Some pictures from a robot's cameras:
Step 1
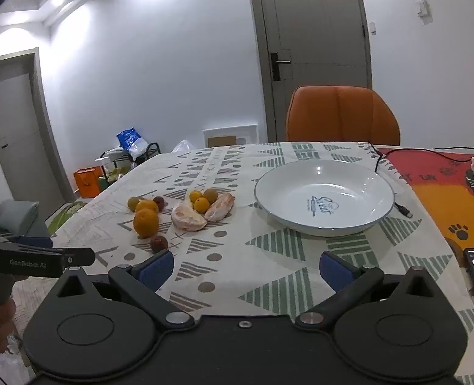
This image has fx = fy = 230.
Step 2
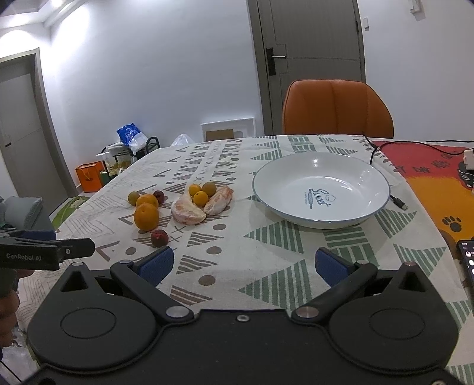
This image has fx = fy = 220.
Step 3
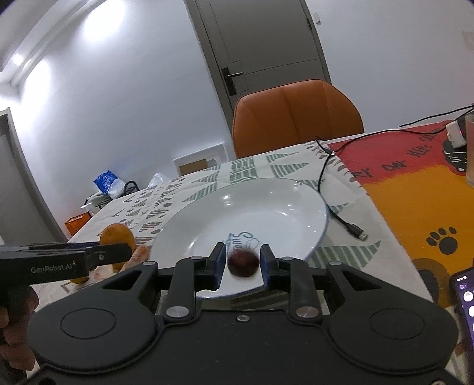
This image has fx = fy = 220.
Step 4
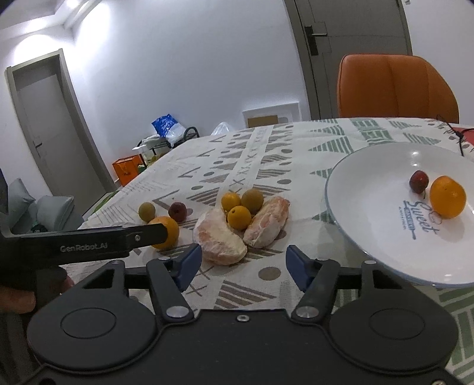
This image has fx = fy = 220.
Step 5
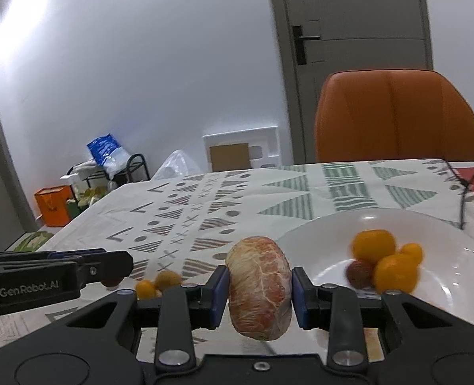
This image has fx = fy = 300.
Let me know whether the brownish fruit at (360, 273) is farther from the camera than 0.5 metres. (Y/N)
N.
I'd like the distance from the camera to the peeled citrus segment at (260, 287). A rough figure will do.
0.12 metres.
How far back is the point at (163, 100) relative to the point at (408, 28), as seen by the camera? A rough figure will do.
0.53 metres.
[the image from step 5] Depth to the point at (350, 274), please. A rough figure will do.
0.23 metres.
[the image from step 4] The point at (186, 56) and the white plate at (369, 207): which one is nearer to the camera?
The white plate at (369, 207).
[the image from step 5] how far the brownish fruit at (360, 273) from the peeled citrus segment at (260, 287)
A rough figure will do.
0.14 metres.
